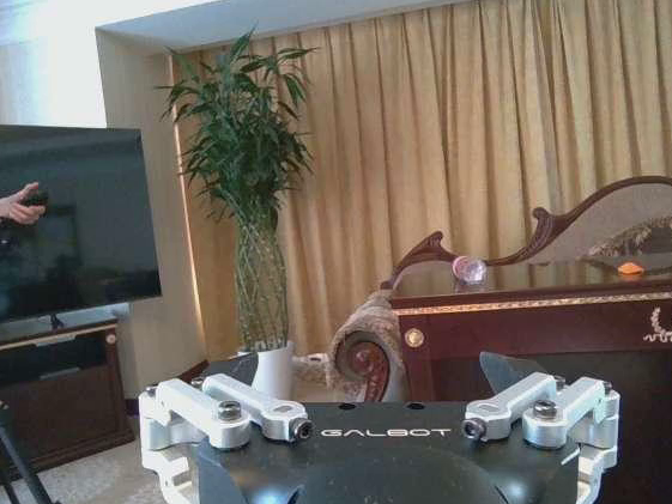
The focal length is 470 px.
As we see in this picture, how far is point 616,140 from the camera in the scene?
9.598 ft

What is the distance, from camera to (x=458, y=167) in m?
3.140

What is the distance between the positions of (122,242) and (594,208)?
2538 mm

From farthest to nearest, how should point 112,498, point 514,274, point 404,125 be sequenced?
point 404,125 → point 112,498 → point 514,274

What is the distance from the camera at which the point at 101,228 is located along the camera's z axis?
251.1cm

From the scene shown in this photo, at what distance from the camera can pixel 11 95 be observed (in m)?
2.880

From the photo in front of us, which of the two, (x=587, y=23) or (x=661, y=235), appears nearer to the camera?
(x=661, y=235)

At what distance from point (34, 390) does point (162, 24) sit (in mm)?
2117

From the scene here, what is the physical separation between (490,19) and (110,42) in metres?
2.376

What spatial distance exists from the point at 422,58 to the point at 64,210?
2.332 m

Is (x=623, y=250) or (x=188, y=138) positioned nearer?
(x=623, y=250)

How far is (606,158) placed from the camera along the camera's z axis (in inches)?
116.22

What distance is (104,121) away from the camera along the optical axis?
2.758 meters

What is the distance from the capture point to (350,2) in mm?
2819

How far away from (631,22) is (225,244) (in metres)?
3.044

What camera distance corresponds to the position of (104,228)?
2520 millimetres

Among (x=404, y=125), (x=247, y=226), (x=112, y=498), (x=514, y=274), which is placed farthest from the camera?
(x=404, y=125)

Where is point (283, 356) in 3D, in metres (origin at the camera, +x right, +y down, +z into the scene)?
(-0.298, 0.594, 2.693)

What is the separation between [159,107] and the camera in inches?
130.16

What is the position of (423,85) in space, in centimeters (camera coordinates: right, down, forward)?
(58.3, -110.6, 311.5)

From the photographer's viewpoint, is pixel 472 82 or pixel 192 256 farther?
pixel 192 256

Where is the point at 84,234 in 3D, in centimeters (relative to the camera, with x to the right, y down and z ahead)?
(-129.7, -9.3, 245.4)

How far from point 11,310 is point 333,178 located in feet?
6.581
